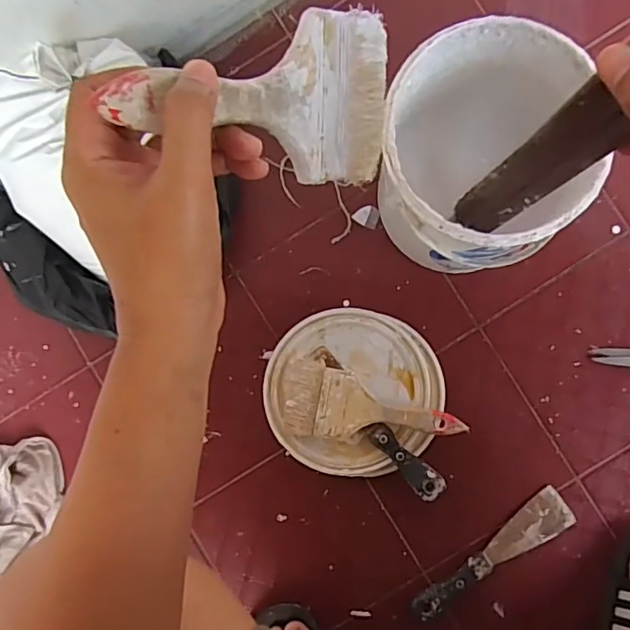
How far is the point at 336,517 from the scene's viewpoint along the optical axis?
61.0 cm

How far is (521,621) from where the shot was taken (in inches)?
23.10

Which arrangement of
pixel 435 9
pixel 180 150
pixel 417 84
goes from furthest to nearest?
1. pixel 435 9
2. pixel 417 84
3. pixel 180 150

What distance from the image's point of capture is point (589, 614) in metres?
0.570

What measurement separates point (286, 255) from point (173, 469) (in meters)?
0.392

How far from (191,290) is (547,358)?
0.477 m

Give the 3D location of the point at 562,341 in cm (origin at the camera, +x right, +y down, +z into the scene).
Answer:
(28.0, 3.0, 60.0)

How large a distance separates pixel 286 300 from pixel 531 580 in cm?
42.1

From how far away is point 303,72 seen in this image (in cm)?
31.1

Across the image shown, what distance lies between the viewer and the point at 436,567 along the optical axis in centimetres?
59.2

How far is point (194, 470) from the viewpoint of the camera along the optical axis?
28.4 cm

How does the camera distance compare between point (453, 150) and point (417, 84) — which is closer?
point (417, 84)

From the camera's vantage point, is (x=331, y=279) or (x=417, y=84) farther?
(x=331, y=279)

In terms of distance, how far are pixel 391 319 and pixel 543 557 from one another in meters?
0.317

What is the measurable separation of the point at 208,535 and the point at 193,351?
0.437 m

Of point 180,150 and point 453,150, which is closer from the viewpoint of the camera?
point 180,150

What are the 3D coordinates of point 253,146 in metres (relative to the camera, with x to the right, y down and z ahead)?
(-0.032, -0.088, 0.289)

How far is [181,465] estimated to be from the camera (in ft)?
0.897

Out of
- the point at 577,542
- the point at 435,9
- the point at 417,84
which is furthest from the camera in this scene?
the point at 435,9

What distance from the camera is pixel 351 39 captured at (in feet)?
1.085

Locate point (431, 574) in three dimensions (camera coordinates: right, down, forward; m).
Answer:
(0.131, 0.291, 0.593)

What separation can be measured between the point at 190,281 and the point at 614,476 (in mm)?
554

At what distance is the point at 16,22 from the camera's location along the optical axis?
498 mm
